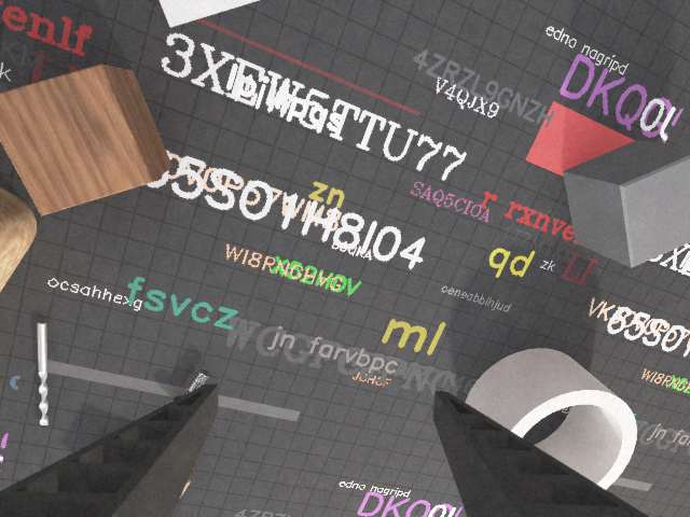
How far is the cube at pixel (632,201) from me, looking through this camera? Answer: 0.23 m
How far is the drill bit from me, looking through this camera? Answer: 0.25 m
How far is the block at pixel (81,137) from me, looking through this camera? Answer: 0.18 m
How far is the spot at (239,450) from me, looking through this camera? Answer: 0.30 m
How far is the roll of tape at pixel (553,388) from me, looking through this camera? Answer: 0.27 m
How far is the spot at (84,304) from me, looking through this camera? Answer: 0.25 m
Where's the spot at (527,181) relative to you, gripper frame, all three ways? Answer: right by 0.12 m, up by 0.09 m and forward by 0.10 m
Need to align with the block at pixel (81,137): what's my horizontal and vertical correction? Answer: left by 0.10 m and up by 0.10 m
